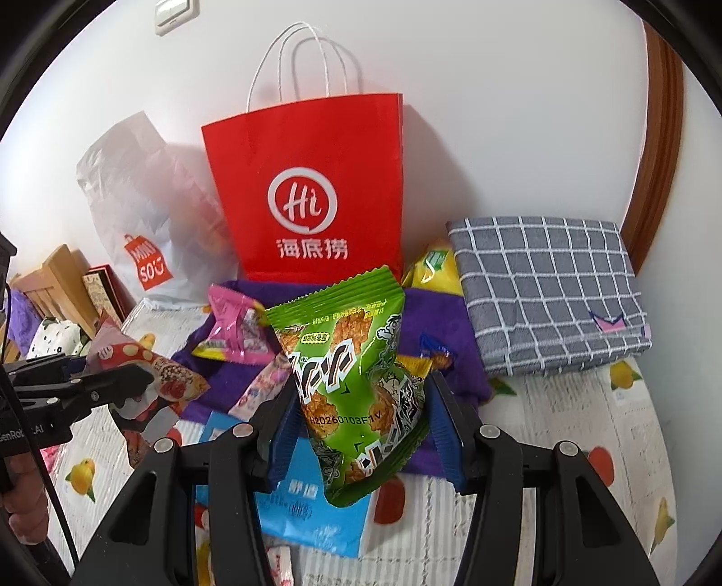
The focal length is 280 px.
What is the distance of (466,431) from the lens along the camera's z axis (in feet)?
0.241

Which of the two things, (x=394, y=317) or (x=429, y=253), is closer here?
(x=394, y=317)

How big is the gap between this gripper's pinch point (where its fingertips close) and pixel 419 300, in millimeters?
236

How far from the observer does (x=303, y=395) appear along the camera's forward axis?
9.1cm

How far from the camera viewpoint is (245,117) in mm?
226

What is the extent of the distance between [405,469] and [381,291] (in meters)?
0.198

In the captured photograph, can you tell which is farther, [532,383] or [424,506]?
[532,383]

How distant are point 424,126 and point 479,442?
0.383 metres

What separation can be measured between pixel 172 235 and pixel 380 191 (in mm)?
276

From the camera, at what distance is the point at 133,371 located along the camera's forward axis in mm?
116

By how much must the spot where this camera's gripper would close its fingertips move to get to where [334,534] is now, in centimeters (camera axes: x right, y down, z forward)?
(-2.4, 11.7, 1.1)

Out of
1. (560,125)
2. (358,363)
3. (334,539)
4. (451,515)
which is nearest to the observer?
(358,363)

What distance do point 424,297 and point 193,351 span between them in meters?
0.298

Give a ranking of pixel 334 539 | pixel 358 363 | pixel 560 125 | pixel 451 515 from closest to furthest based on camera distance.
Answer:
pixel 358 363, pixel 334 539, pixel 451 515, pixel 560 125

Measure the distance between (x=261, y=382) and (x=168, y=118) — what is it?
0.451m

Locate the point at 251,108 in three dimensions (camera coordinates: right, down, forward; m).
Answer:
(-0.168, -0.287, 0.300)

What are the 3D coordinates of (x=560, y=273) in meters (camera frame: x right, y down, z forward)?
(0.284, -0.049, 0.336)

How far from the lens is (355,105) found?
0.218 m

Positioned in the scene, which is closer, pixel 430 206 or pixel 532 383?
pixel 532 383

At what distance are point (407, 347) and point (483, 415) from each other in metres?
0.120

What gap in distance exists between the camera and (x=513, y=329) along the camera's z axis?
292mm

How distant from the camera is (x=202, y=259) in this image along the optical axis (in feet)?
1.138

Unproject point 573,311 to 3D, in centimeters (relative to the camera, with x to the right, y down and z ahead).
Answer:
(28.4, 0.6, 30.7)

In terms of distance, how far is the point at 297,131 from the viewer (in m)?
0.237

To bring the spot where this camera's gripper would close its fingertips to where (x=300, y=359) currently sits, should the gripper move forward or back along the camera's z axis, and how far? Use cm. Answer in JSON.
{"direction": "back", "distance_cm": 3.3}

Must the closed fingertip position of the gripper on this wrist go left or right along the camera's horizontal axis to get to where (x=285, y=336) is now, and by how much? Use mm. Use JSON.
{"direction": "left", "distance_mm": 34}

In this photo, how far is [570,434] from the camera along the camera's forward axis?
0.222 metres
